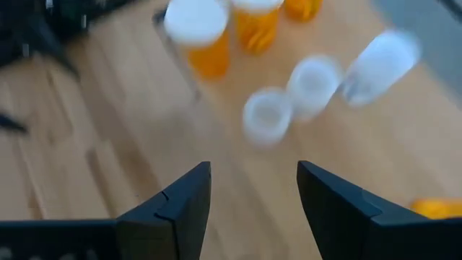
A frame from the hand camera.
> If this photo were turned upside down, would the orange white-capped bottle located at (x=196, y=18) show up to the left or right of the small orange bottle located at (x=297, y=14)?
Right
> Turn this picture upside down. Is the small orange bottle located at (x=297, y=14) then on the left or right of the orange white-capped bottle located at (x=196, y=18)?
Left
